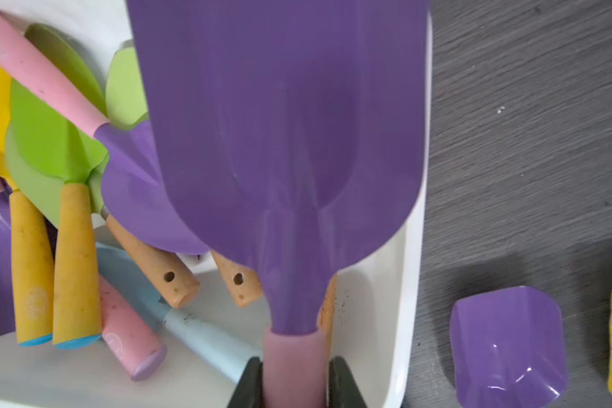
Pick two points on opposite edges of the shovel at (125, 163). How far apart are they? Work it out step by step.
True span ≈ 18.9 cm
Opposite edges: (7, 21), (200, 253)
Span in pixels = √((200 - 7)² + (253 - 21)²) = 302 px
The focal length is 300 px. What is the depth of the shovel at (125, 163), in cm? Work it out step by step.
Distance from the camera = focal length · true span / span in pixels = 300 · 18.9 / 302 = 18.8 cm
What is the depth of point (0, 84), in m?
0.217
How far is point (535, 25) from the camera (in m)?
0.189
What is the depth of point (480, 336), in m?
0.188
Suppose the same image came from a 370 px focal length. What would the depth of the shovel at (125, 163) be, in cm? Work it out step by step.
Distance from the camera = focal length · true span / span in pixels = 370 · 18.9 / 302 = 23.2 cm
